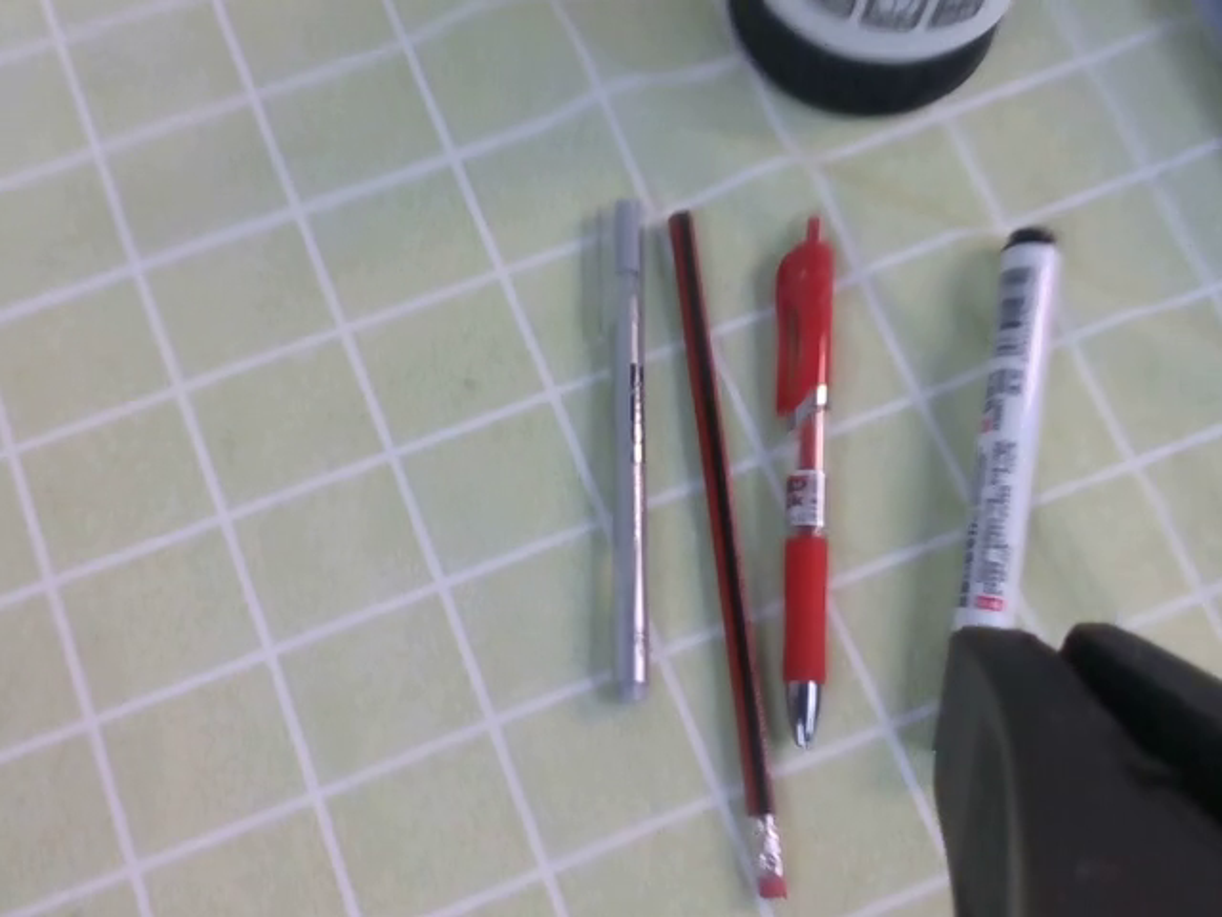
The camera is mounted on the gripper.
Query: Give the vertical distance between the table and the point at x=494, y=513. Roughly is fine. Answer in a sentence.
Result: Measured up from the table, the point at x=494, y=513 is at 0.00 metres.
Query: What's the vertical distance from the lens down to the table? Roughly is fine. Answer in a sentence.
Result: The camera is 0.31 metres above the table.
